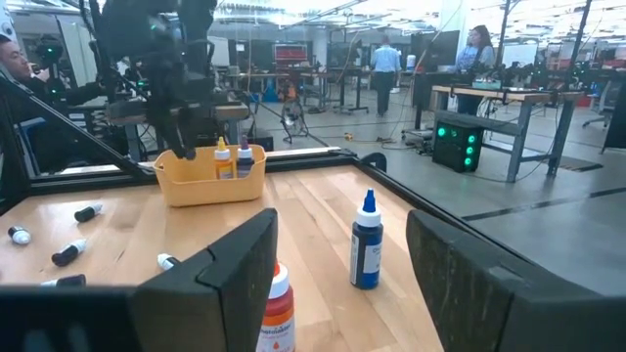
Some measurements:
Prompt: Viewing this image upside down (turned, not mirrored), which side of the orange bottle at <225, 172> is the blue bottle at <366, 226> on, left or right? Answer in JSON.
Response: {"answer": "left"}

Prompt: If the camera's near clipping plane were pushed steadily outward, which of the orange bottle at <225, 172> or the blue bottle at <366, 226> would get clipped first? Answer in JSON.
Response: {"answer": "the blue bottle"}

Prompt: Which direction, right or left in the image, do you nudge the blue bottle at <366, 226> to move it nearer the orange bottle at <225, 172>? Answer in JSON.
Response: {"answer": "left"}

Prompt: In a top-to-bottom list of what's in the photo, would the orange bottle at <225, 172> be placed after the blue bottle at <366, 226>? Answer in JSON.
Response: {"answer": "no"}

